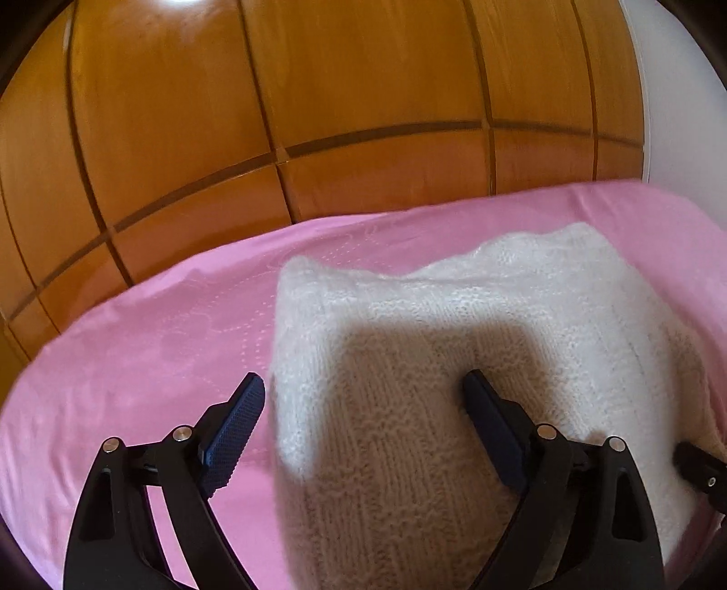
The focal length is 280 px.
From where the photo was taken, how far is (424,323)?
138mm

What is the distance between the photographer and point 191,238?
1.381ft

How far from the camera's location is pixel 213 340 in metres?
0.25

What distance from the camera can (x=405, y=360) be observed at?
0.12 m

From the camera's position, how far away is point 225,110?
1.062ft

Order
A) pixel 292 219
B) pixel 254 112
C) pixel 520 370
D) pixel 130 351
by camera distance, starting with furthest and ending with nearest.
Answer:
pixel 292 219 → pixel 254 112 → pixel 130 351 → pixel 520 370

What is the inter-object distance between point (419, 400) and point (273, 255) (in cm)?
31.8

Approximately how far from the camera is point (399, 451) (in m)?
0.09

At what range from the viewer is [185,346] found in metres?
0.24

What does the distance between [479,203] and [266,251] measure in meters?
0.33

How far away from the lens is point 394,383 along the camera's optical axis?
0.377 feet

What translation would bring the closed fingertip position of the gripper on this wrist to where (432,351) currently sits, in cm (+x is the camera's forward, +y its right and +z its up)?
(-0.4, 3.2, 1.2)

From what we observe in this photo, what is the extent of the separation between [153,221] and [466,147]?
586mm

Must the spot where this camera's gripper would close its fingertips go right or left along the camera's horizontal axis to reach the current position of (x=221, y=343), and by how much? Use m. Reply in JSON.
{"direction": "left", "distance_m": 0.137}

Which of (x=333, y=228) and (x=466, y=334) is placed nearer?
(x=466, y=334)

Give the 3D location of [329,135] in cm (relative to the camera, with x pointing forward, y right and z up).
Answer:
(38.9, -5.5, 26.6)

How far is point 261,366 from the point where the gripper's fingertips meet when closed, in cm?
12.1

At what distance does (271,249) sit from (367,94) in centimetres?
29.2

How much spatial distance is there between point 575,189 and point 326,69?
518 mm

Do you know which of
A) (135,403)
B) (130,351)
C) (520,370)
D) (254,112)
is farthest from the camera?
(254,112)

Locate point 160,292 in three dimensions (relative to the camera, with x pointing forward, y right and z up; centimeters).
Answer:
(36.2, -32.4, 1.4)

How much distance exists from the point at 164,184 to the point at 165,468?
1.595 ft

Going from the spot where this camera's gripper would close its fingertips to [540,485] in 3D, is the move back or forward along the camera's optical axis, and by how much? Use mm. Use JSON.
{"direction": "back", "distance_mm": 79}

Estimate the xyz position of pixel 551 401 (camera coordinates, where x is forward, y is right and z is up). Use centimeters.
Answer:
(10.2, 8.6, -4.6)

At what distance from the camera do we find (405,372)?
119 millimetres

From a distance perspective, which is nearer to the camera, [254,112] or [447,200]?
[254,112]

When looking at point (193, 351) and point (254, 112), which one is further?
point (254, 112)
